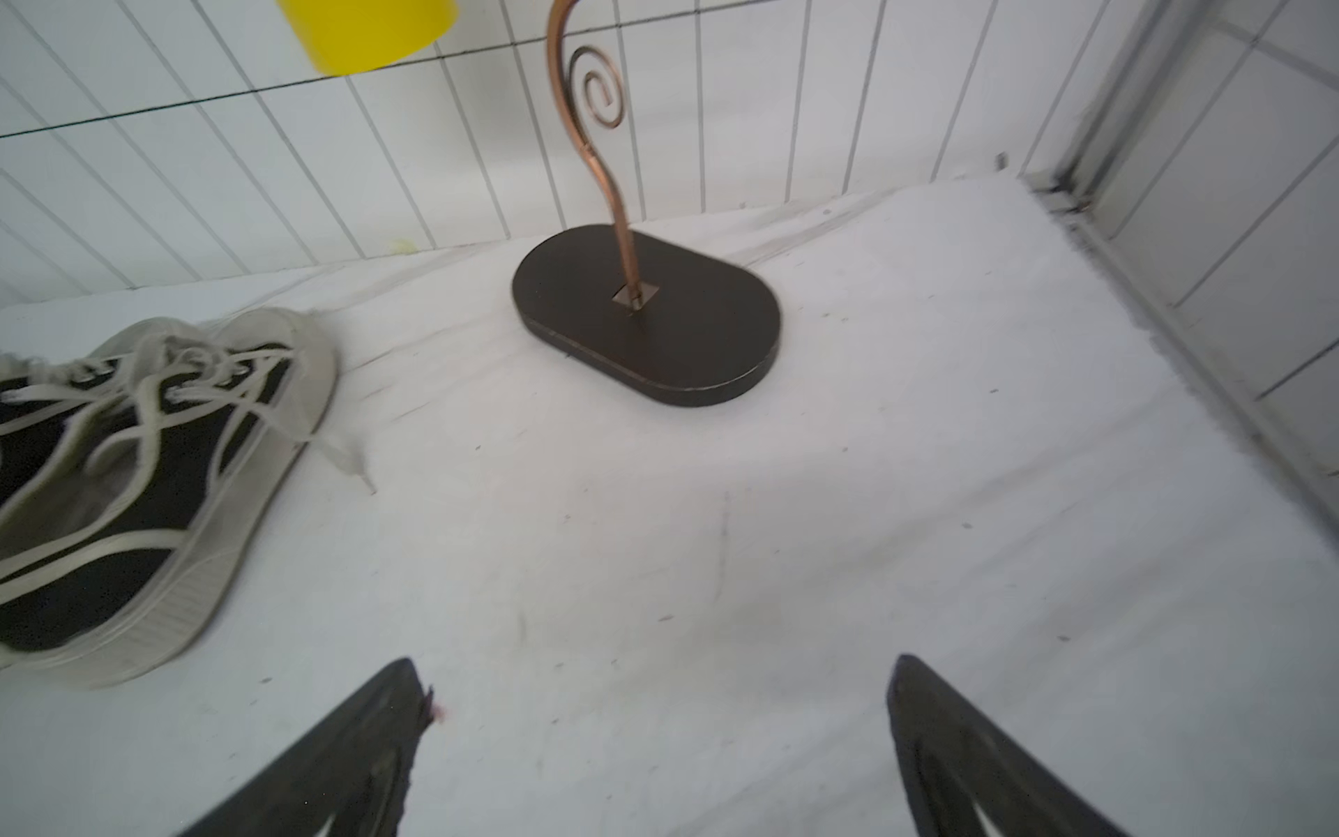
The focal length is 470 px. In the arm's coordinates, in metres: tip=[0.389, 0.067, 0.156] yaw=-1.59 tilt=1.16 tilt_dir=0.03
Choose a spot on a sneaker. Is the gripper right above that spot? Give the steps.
Sneaker: pixel (160, 460)
Going straight down, the gripper lands at: (687, 765)
Gap right in the picture ≈ -0.311 m
Gap up in the picture ≈ 0.137 m
Picture right, in the arm's axes = (cos(yaw), sin(yaw)) = (cos(-1.59), sin(-1.59)) = (-0.019, -1.000)
Picture up, in the arm's axes = (-sin(yaw), cos(yaw)) = (1.000, -0.019)
Move = gap right · picture right + gap up · picture up = -0.311 · (-0.019, -1.000) + 0.137 · (1.000, -0.019) = (0.143, 0.308) m
New position = tip + move = (0.389, 0.067) + (0.143, 0.308) = (0.532, 0.375) m
Distance to move = √(0.143² + 0.308²) = 0.340 m
Lined up (within 0.02 m)? 0.340 ≥ 0.02, so no
